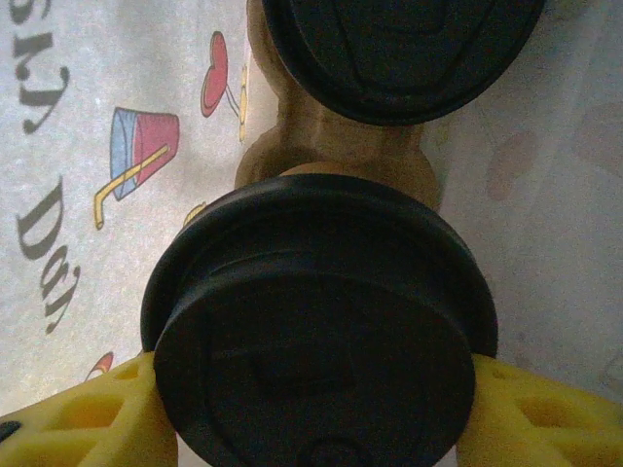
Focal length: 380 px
Give me the depth of pixel (451, 407). In m, please. roughly 0.067 metres
Range to pixel (494, 360)? In m, please. roughly 0.085 metres
Can you tell how far the takeout coffee at (316, 321) is from the camera? In m, please. roughly 0.071 metres
the depth at pixel (312, 234)? In m, please. roughly 0.076 metres
How far would I have to move to get from pixel (451, 407) to pixel (173, 407) in a straight line? In m, please. roughly 0.051 metres
Estimate depth: pixel (256, 312). In m, please. roughly 0.071 metres
Taking 0.1 metres as the threshold, is pixel (173, 407) beyond it from the camera? no
Depth reading at pixel (269, 428)? In m, please. roughly 0.083 metres
